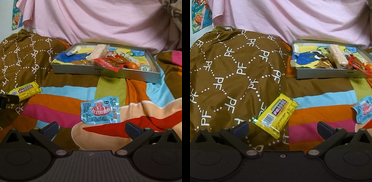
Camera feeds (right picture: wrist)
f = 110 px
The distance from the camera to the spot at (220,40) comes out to eleven inches.
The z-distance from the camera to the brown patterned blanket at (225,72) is nine inches.
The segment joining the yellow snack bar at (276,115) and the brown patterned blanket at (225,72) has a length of seven inches.
